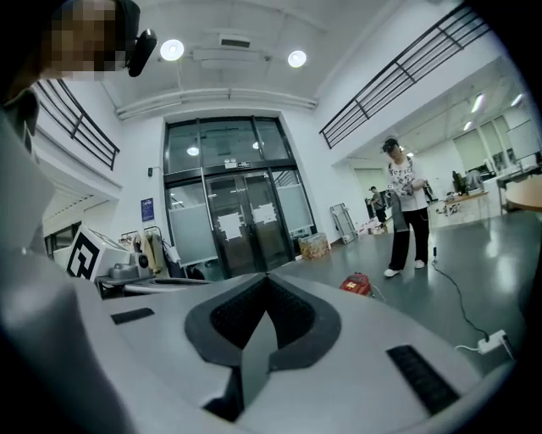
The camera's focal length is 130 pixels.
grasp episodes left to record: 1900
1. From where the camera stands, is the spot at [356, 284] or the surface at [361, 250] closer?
spot at [356, 284]
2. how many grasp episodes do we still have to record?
1900 episodes
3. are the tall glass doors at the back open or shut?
shut
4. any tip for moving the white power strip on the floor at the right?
unplug it first, mind the cables
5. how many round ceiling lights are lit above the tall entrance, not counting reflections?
There are two round lights lit.
